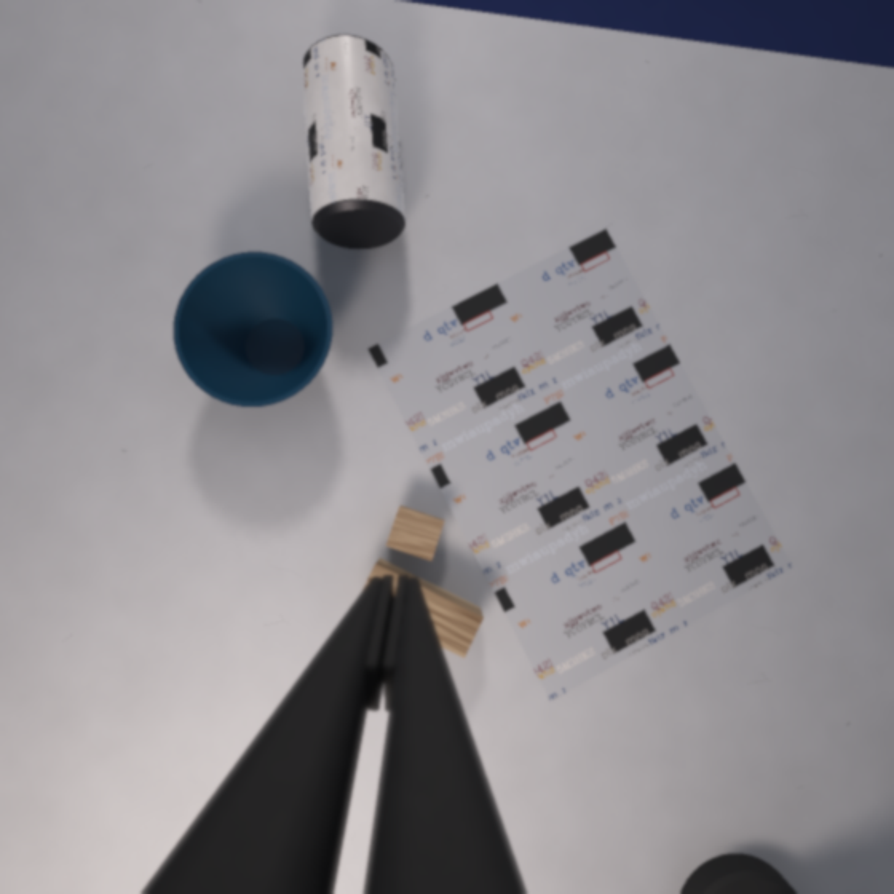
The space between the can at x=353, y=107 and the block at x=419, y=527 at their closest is 19.8 cm.
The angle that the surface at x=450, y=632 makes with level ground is 0°.
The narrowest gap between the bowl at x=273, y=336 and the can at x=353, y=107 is 3.3 cm.
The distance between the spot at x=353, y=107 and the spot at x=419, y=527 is 28.5 cm.
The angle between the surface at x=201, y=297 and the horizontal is 65°.
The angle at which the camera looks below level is 86°.
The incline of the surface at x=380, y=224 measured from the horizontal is 90°.
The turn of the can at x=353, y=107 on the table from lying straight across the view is 85°.
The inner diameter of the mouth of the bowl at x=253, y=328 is 9.8 cm.
